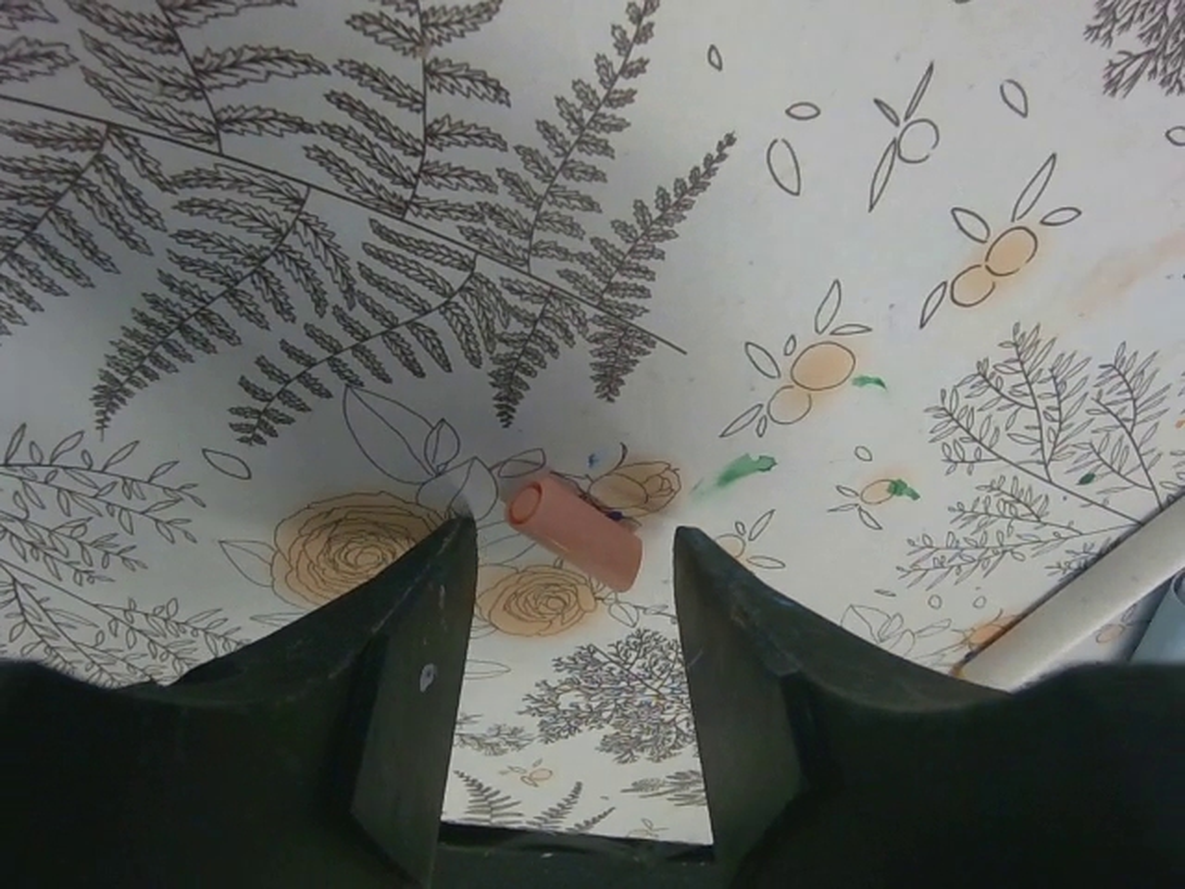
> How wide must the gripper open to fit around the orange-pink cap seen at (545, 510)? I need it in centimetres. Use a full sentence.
The orange-pink cap seen at (545, 510) is roughly 1.2 cm across.
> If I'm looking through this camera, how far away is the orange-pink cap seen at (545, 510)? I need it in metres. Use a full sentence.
The distance between the lens and the orange-pink cap seen at (545, 510) is 0.142 m.
